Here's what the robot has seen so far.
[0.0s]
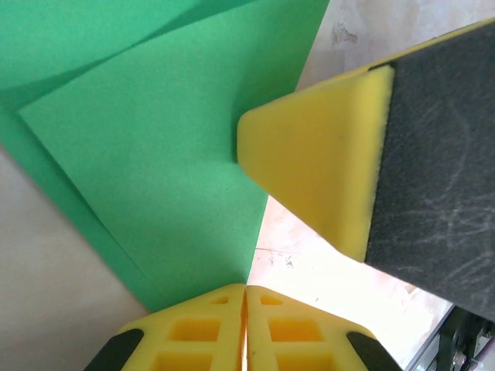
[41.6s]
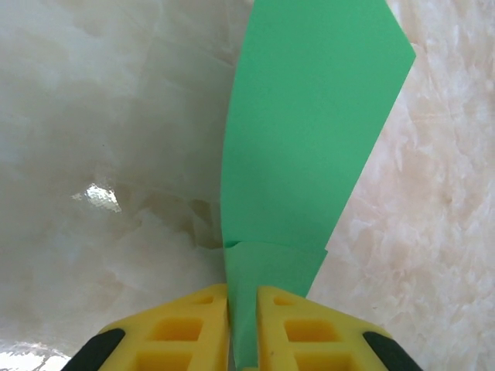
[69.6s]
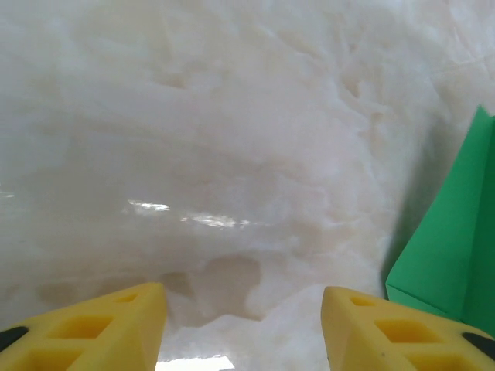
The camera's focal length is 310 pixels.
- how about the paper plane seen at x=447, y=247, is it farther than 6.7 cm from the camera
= yep
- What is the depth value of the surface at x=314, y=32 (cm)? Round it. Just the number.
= 13
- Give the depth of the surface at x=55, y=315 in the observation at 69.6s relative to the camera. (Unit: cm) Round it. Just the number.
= 7
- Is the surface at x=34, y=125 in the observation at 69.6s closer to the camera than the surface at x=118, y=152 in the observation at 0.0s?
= nope
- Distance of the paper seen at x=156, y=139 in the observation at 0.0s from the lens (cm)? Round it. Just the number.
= 7
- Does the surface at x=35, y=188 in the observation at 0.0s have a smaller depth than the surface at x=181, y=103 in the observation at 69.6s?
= yep
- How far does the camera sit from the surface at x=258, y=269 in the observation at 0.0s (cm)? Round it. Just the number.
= 10
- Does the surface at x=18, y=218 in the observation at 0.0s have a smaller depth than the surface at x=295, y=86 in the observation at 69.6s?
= yep
